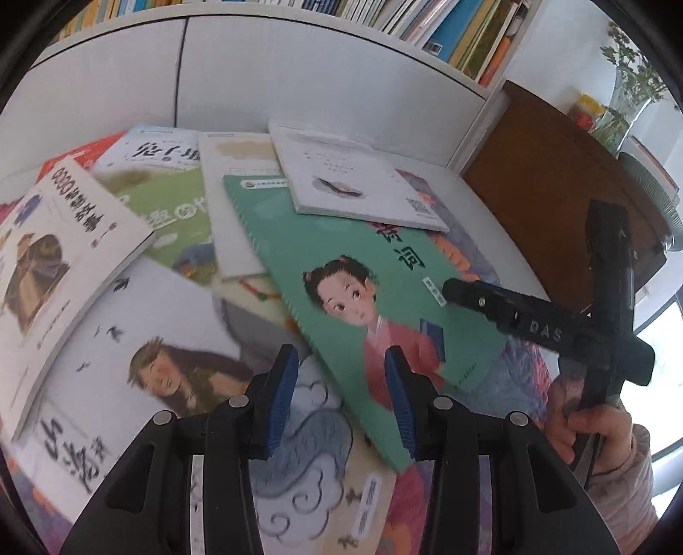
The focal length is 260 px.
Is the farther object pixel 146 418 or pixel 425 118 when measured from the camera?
pixel 425 118

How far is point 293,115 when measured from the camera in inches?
12.13

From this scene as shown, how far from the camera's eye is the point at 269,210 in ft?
0.578

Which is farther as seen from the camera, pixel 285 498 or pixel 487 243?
pixel 487 243

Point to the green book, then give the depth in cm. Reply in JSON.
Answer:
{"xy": [366, 308], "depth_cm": 16.1}

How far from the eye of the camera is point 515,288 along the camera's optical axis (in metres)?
0.276

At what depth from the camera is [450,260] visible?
247mm

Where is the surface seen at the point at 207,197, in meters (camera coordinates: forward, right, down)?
(0.168, -0.097, -0.064)

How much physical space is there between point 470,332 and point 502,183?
1.166ft

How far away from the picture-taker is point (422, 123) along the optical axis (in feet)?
1.204

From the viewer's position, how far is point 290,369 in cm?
10.7

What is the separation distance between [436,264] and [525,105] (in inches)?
15.43

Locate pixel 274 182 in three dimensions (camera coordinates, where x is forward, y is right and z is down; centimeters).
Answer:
(19.9, -5.3, -8.3)

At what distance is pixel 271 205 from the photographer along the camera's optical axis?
181 millimetres

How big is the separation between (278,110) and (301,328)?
31.2cm

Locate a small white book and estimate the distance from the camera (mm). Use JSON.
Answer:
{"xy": [354, 175], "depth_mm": 259}

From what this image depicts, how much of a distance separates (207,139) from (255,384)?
268 mm

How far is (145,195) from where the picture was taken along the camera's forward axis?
15.3 centimetres
